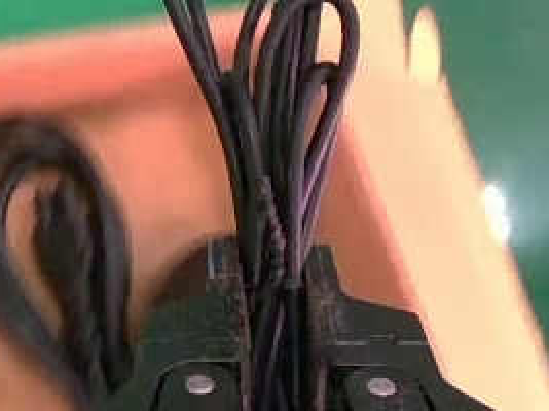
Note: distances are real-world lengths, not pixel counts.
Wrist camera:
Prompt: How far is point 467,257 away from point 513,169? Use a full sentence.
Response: The distance of point 467,257 from point 513,169 is about 108.8 centimetres.

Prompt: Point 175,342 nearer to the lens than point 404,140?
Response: yep

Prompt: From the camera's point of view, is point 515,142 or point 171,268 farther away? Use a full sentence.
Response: In terms of distance to the camera, between point 171,268 and point 515,142 the larger belongs to point 515,142.

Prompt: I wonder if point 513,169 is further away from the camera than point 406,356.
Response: yep

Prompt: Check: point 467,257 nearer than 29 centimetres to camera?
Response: nope

